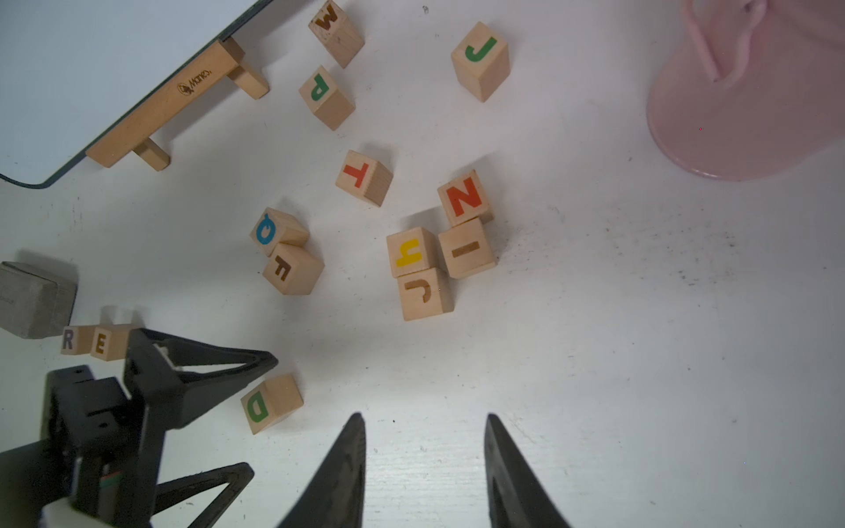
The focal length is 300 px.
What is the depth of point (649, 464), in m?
0.177
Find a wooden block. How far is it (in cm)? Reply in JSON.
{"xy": [479, 56], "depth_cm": 20.7}
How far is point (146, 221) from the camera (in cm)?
35.3
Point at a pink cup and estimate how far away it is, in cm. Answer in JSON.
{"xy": [746, 100], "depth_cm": 17.1}
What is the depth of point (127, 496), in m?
0.145
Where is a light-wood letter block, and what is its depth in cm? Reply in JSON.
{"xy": [330, 105], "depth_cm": 25.3}
